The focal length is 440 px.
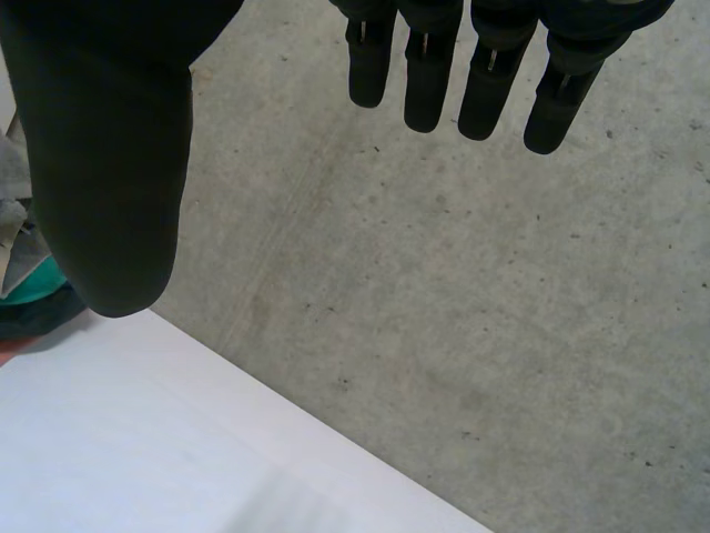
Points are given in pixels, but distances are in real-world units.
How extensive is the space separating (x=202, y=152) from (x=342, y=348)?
0.409 metres

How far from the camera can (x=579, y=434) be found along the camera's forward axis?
2.074 feet

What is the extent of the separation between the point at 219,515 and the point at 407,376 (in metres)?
0.350

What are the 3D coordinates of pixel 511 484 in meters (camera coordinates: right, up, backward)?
(0.242, -0.333, -0.653)

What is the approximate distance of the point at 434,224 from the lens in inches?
26.45

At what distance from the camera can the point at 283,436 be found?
60.6 cm

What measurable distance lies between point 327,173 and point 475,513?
0.576m

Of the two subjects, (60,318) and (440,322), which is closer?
(60,318)

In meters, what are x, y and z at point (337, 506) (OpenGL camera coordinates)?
(-0.016, -0.292, -0.521)

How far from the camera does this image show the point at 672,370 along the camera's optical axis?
1.990 ft

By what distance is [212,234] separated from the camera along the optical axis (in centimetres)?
74.8

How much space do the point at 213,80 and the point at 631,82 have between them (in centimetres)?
64.9

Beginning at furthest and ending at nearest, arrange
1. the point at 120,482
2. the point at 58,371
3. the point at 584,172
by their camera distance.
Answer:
the point at 584,172
the point at 58,371
the point at 120,482

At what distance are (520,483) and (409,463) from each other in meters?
0.166

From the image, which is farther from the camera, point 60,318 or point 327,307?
point 327,307

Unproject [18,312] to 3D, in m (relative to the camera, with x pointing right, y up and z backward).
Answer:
(-0.363, -0.054, -0.472)

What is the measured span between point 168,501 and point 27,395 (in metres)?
0.181

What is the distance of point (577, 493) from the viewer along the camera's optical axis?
63.4 centimetres

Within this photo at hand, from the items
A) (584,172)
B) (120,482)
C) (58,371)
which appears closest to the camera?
(120,482)

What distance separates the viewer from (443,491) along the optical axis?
673 mm

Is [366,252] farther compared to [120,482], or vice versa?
[366,252]

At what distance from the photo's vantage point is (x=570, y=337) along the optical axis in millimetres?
634

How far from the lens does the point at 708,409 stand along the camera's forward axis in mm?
598
